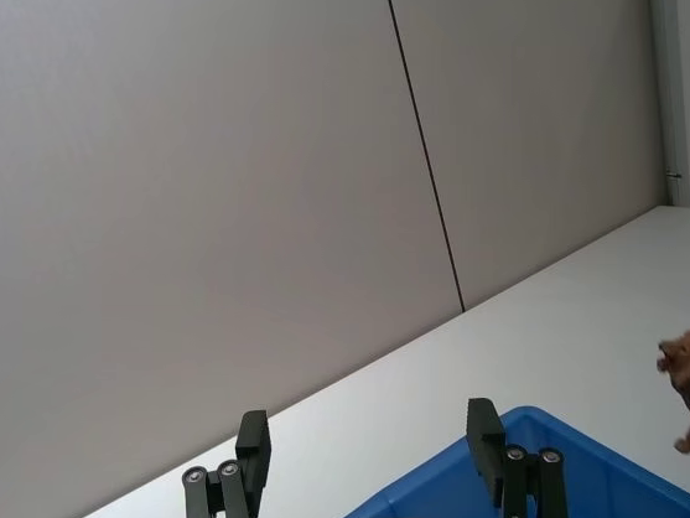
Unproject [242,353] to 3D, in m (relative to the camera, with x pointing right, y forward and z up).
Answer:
(-0.110, 0.523, -0.101)

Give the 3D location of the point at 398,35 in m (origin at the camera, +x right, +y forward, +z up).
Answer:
(0.061, 0.555, 0.256)

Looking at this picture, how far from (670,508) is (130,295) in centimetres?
43.7

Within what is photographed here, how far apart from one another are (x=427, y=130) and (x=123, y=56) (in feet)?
1.12

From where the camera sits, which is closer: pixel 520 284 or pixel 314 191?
pixel 314 191

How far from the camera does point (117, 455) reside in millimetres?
475

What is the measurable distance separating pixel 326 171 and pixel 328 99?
0.254 feet

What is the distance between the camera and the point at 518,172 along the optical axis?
0.66 meters

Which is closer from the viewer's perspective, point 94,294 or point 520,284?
point 94,294

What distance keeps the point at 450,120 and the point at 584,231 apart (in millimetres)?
296

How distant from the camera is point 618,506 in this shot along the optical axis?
0.938 ft

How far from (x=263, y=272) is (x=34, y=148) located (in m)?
0.24

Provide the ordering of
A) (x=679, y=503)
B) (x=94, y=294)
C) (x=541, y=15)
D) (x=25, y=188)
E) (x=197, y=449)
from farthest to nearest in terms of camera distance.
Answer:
(x=541, y=15)
(x=197, y=449)
(x=94, y=294)
(x=25, y=188)
(x=679, y=503)

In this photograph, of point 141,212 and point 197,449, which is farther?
point 197,449

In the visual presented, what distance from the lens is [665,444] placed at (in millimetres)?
372

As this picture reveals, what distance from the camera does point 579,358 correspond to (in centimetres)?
49.7

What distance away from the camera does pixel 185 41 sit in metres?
0.46

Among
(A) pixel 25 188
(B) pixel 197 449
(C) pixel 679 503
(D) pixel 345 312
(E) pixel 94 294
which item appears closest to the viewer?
(C) pixel 679 503

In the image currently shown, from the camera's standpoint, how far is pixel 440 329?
2.040 feet

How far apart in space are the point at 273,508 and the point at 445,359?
246 mm

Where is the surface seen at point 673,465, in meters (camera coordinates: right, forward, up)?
(0.239, 0.354, -0.150)

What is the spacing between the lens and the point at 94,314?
1.467ft

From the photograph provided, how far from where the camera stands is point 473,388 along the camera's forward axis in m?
0.50
